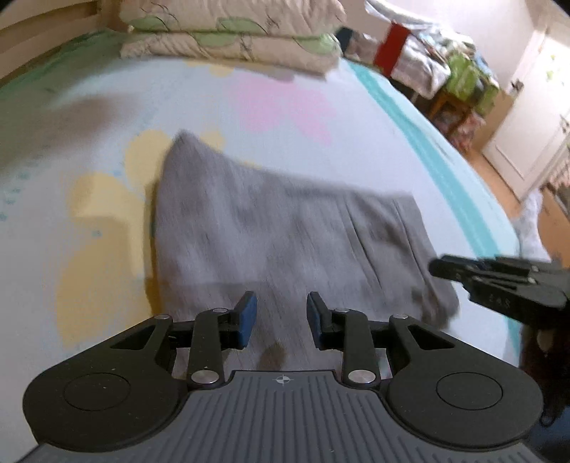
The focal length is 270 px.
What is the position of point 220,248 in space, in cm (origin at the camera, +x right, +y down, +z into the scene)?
(-4.7, 0.2, 21.1)

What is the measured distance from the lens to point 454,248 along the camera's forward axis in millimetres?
329

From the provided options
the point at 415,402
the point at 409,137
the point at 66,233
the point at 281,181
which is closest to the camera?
the point at 415,402

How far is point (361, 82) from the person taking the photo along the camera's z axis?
0.775 metres

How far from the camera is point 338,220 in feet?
0.887

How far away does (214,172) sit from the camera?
0.250 meters

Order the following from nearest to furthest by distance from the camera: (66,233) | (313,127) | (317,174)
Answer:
(66,233), (317,174), (313,127)

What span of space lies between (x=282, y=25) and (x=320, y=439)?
774 millimetres

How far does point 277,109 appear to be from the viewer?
444mm

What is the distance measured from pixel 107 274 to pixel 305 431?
20.1 centimetres

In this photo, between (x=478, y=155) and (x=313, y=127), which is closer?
(x=313, y=127)

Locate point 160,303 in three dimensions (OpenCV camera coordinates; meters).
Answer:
(-0.087, 0.042, 0.181)

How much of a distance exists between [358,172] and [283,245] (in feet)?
0.689

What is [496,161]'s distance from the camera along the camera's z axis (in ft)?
6.134

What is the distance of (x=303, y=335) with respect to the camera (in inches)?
7.23

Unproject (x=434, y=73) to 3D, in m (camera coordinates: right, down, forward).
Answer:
(0.980, -1.093, 1.223)

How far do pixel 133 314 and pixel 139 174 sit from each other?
0.163 meters

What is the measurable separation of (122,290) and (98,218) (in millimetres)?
85

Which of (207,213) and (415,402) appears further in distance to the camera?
(207,213)

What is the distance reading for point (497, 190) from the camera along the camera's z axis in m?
1.616

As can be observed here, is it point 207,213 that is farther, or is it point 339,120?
point 339,120

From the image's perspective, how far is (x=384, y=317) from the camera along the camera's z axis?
21.0cm

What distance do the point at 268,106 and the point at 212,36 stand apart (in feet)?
1.160
